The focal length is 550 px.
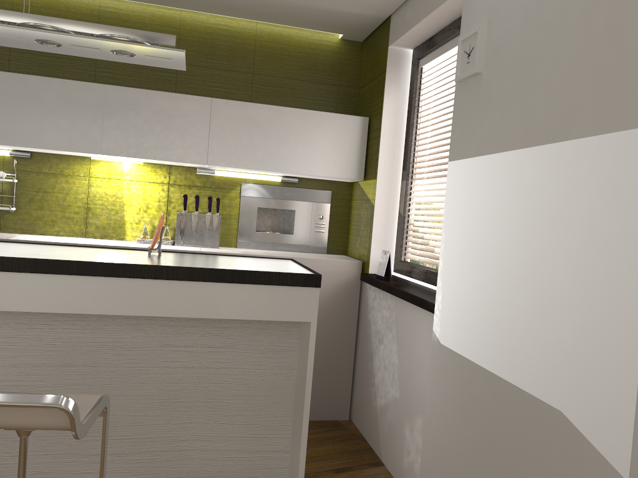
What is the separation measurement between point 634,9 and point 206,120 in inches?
104

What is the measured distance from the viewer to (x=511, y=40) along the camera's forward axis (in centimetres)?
193

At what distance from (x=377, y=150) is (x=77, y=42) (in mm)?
1938

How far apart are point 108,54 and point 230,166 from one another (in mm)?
1302

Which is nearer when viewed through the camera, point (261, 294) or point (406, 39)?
point (261, 294)

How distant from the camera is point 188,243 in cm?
374

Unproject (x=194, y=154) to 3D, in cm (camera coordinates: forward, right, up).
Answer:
(353, -80, 54)

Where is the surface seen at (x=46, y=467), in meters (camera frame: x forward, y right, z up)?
(2.24, -1.11, -0.93)

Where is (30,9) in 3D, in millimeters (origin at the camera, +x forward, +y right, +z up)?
(3568, -1861, 1483)

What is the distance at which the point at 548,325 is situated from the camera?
5.33 ft

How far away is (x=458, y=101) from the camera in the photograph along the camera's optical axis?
228cm

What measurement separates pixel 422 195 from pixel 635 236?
6.66 ft

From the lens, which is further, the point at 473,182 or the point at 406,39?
the point at 406,39

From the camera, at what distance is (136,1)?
142 inches

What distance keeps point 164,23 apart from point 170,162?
98 centimetres

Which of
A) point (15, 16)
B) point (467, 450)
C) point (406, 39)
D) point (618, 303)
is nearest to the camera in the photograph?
point (618, 303)

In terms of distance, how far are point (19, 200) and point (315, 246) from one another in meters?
2.02

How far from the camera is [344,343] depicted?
3.70 m

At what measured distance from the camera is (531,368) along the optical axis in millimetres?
1687

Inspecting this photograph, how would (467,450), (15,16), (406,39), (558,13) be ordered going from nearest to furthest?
(558,13), (467,450), (15,16), (406,39)

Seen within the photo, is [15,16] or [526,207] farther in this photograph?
[15,16]

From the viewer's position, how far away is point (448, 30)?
3.04 meters

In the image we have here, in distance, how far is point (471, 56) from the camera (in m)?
2.17
